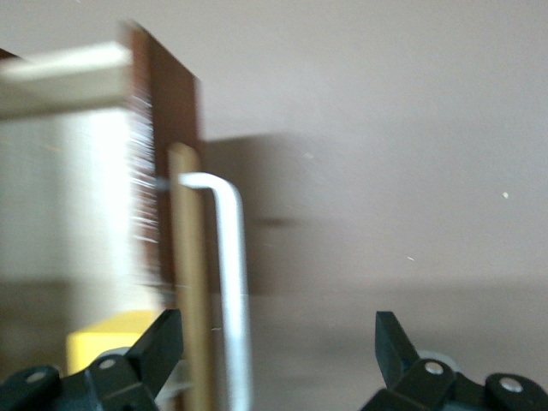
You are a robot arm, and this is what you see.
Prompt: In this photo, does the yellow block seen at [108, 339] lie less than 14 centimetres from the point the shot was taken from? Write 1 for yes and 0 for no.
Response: 0

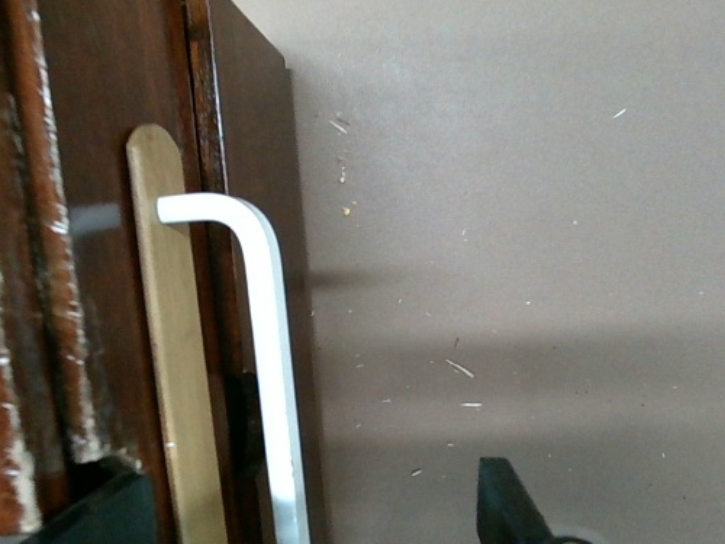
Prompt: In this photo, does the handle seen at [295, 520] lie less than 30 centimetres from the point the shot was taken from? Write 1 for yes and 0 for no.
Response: 1

